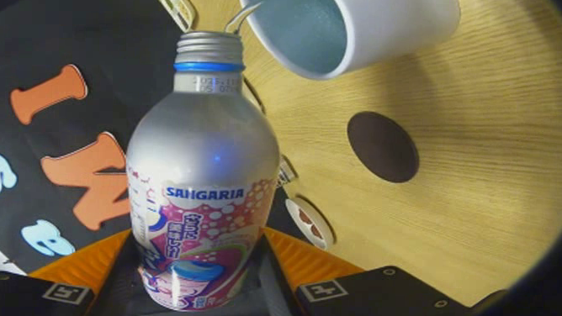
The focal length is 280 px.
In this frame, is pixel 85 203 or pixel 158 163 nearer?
pixel 158 163

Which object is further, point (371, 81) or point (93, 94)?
point (93, 94)

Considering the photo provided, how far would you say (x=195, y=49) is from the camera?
90mm

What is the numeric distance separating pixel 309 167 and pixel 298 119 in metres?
0.094

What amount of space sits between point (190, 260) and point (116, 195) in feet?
2.808

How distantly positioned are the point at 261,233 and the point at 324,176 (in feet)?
0.837

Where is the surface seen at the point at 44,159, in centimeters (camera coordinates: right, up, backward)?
(-75.5, -2.2, -65.2)

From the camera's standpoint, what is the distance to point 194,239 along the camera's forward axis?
9.9cm

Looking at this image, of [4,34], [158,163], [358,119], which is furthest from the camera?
[4,34]

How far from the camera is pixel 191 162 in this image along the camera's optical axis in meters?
0.087

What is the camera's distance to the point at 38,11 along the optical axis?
1.620ft

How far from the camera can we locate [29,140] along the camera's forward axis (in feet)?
2.015

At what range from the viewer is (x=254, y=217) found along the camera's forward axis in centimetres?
11.0

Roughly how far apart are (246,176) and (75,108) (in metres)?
0.850

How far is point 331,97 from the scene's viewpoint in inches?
10.08

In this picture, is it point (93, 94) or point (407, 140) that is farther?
point (93, 94)

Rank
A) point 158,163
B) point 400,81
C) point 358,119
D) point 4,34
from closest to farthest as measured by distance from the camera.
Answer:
point 158,163, point 400,81, point 358,119, point 4,34

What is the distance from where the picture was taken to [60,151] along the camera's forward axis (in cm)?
67.2

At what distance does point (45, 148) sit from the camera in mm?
648

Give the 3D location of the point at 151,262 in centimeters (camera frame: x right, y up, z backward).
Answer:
(-5.4, -5.7, -10.7)

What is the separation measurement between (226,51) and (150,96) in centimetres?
77.4

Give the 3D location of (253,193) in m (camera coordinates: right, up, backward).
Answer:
(-0.010, -0.015, -0.102)

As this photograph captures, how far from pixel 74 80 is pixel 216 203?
854 millimetres
